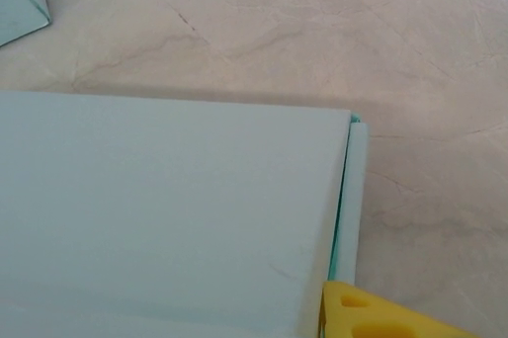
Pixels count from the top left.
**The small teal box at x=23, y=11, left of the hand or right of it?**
left

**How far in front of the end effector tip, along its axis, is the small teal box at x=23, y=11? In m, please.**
around 0.157 m

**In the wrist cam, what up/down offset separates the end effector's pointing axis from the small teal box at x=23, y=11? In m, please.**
up: 0.051 m

